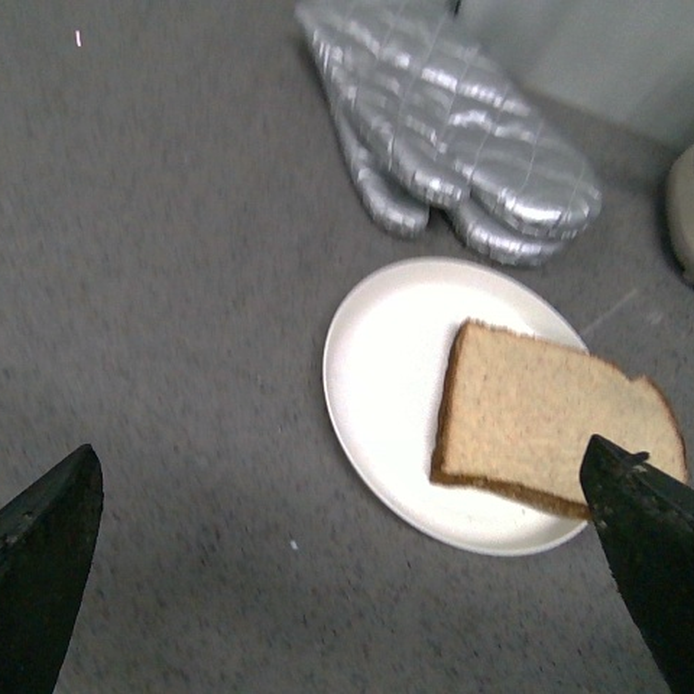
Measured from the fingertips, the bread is 271 millimetres away.
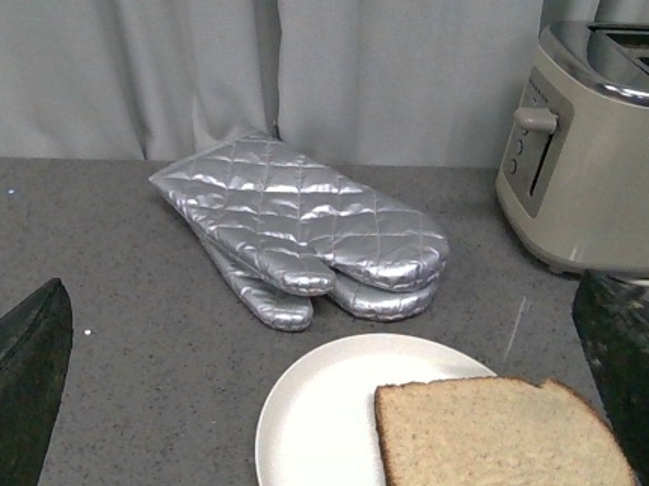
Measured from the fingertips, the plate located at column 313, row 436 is 330 millimetres away.
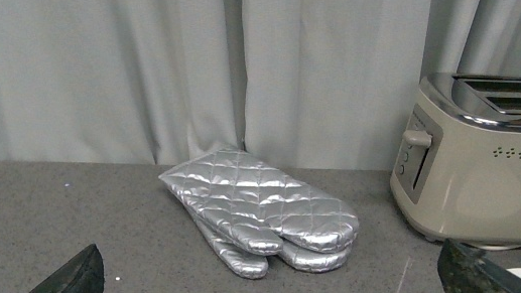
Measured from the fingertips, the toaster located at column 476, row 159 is 441 millimetres away.
